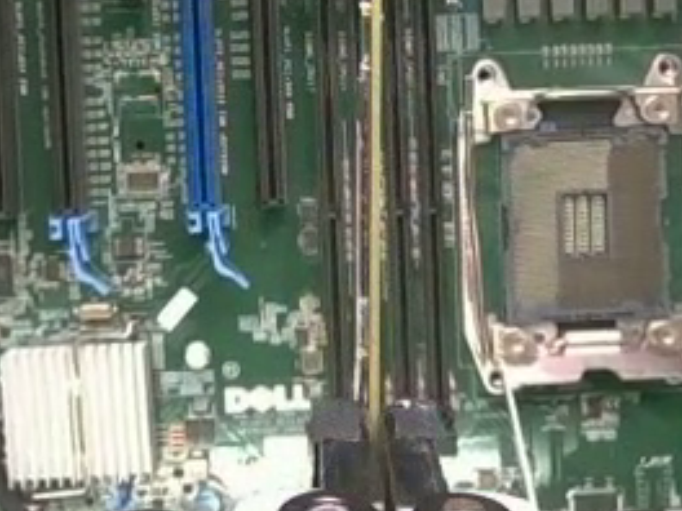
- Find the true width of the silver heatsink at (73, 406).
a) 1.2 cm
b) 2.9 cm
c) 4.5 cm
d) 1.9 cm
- c
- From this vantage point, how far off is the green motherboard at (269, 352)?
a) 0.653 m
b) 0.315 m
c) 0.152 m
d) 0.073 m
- b
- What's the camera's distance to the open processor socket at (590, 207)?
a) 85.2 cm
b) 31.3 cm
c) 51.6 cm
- b
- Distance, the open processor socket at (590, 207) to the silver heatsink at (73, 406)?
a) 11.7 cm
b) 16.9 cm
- b
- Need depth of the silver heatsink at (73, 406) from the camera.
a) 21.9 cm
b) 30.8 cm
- b
